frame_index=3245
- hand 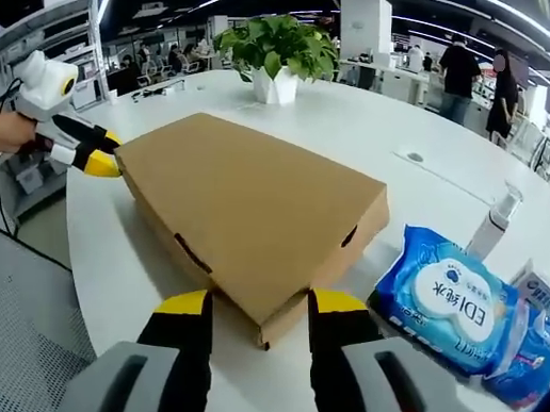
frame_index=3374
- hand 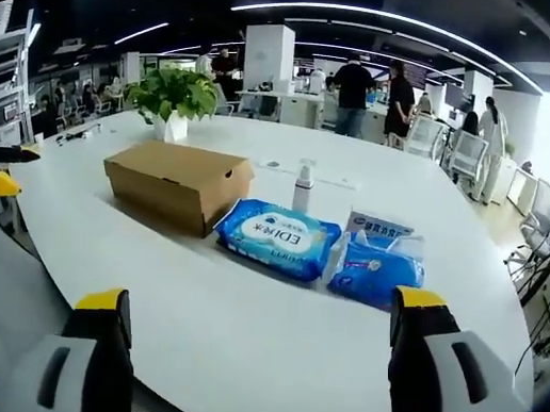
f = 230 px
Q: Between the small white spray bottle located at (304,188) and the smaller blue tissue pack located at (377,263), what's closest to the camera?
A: The smaller blue tissue pack.
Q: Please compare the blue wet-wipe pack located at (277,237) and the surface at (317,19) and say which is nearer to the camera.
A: The blue wet-wipe pack located at (277,237).
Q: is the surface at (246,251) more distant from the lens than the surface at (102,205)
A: No.
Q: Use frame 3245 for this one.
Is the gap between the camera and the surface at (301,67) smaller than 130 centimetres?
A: Yes.
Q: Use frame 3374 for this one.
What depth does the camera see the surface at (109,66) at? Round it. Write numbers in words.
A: Four hundred ten centimetres.
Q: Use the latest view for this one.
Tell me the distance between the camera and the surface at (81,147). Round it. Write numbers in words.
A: Seventy-two centimetres.
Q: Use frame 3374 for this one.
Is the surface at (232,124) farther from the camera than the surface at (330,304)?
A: Yes.
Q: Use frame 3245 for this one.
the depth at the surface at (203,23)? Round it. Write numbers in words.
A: Four hundred sixty-seven centimetres.
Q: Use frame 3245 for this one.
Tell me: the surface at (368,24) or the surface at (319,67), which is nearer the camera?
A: The surface at (319,67).
